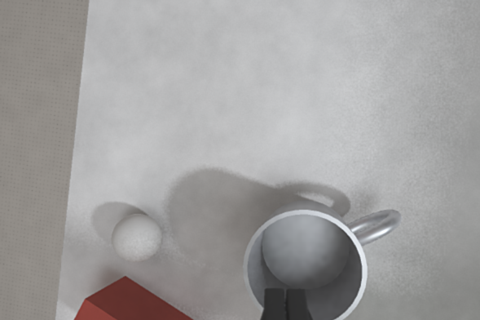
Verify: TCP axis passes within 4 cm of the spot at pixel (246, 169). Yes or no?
no

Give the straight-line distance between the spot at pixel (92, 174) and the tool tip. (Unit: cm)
My estimate: 27.8 cm.

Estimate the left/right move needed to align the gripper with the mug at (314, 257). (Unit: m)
Roughly 0.038 m right.

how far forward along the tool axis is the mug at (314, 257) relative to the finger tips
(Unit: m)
Approx. 0.139 m.

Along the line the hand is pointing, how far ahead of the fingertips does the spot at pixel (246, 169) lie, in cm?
That'd be 18.9 cm.

